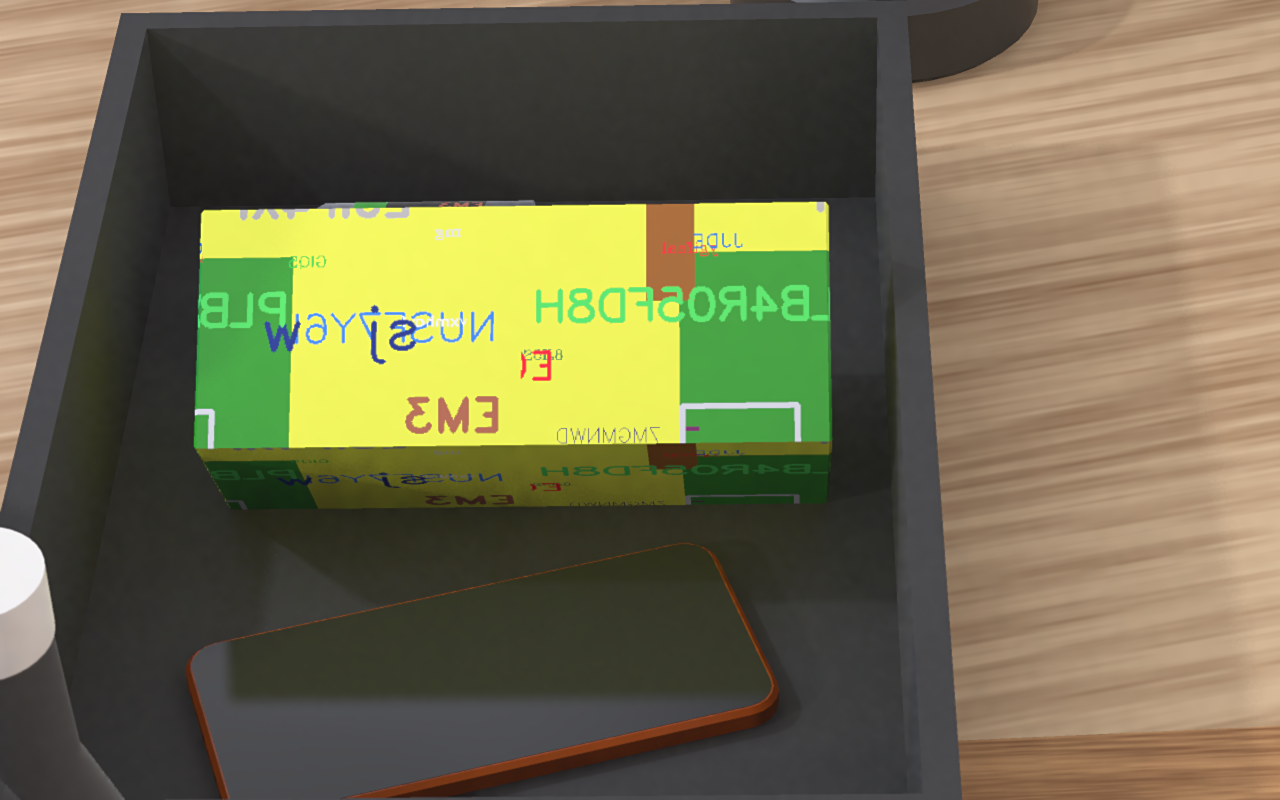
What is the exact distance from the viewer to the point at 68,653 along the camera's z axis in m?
1.06

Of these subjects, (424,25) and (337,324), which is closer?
(337,324)

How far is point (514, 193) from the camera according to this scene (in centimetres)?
124.6

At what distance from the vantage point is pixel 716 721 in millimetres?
1034

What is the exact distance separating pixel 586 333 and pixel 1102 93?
30.8cm

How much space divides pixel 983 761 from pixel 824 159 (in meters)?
0.28

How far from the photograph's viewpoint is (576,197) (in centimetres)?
124.7

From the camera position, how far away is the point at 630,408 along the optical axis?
1055 mm

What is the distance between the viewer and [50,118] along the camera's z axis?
1303 millimetres

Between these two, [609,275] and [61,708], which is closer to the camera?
[61,708]

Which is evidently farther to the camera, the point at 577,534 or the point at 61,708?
the point at 577,534

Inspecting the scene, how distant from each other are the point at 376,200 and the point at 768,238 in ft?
0.73

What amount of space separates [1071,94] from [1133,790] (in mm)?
350

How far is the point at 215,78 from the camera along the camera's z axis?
121.9 centimetres

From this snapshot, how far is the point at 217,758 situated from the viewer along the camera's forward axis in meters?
1.03

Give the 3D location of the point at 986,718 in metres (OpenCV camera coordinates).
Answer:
(0.099, 0.091, 1.047)

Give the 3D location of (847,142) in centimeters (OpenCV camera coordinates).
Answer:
(7.0, -8.6, 123.1)

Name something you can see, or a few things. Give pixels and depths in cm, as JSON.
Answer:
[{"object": "phone", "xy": [485, 683], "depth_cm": 104.8}]
